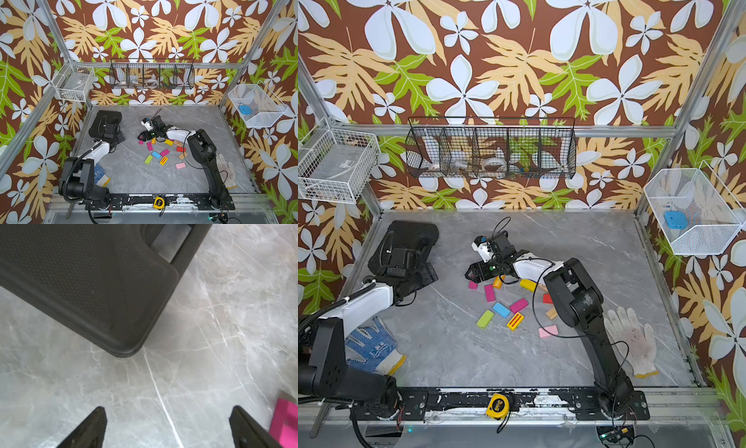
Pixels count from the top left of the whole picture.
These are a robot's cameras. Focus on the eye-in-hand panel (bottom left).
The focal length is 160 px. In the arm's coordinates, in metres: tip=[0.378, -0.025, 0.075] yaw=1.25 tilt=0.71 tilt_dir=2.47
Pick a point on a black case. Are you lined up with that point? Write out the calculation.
Black case: pixel (67, 262)
Going straight down, the gripper lands at: (150, 395)
Offset right in the image ≈ -0.061 m
Offset up in the image ≈ 0.083 m
Image right, in the arm's axes = (cos(yaw), sin(yaw)) = (cos(1.25), sin(1.25)) = (0.315, 0.949)
Image up, in the arm's axes = (-sin(yaw), cos(yaw)) = (-0.949, 0.315)
Move = offset right × image right + offset up × image up = -0.061 × (0.315, 0.949) + 0.083 × (-0.949, 0.315) = (-0.098, -0.032) m
Goal = tip + move = (0.378, -0.025) + (-0.098, -0.032) = (0.280, -0.057) m
Length of the move = √((-0.098)² + (-0.032)²) = 0.103 m
Lined up (within 0.02 m)? 0.103 ≥ 0.02, so no
